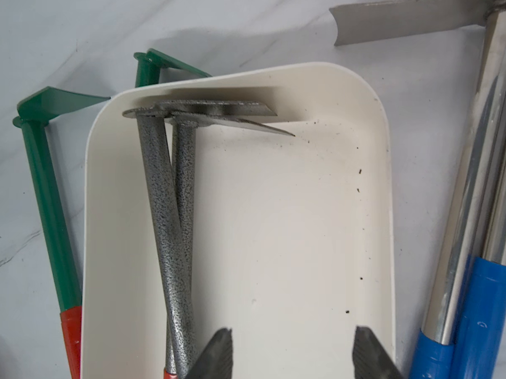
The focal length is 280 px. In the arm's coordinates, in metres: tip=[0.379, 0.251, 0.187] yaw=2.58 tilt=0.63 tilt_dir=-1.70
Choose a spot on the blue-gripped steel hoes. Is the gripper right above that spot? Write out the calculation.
Blue-gripped steel hoes: at (487, 149)
Where the gripper would land: (349, 264)
Offset right in the picture ≈ 0.103 m
Offset up in the picture ≈ 0.086 m
Picture right, in the arm's axes = (cos(yaw), sin(yaw)) = (cos(2.58), sin(2.58)) = (-0.846, 0.533)
Picture up, in the arm's axes = (-sin(yaw), cos(yaw)) = (-0.533, -0.846)
Move = offset right * picture right + offset up * picture up = 0.103 * (-0.846, 0.533) + 0.086 * (-0.533, -0.846) = (-0.133, -0.018) m
New position = tip + move = (0.379, 0.251) + (-0.133, -0.018) = (0.246, 0.233) m
Distance to move = sqrt((-0.133)^2 + (-0.018)^2) = 0.134 m
Lined up (within 0.02 m)? 0.134 >= 0.02, so no
